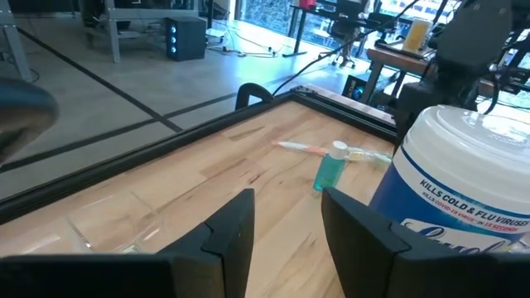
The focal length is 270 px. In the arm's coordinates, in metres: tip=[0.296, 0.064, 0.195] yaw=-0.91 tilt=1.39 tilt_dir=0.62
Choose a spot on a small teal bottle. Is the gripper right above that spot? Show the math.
Small teal bottle: at (334, 161)
Where the gripper would land: below the picture
Gap right in the picture ≈ 0.117 m
Gap up in the picture ≈ 0.256 m
Picture right, in the arm's axes = (cos(yaw), sin(yaw)) = (cos(-0.91), sin(-0.91)) = (0.614, -0.790)
Picture up, in the arm's axes = (-sin(yaw), cos(yaw)) = (0.790, 0.614)
Move = gap right × picture right + gap up × picture up = 0.117 × (0.614, -0.790) + 0.256 × (0.790, 0.614) = (0.274, 0.065) m
Target = tip + move = (0.296, 0.064) + (0.274, 0.065) = (0.570, 0.129) m
Length of the move = √(0.274² + 0.065²) = 0.282 m
Lined up (within 0.02 m)? 0.282 ≥ 0.02, so no
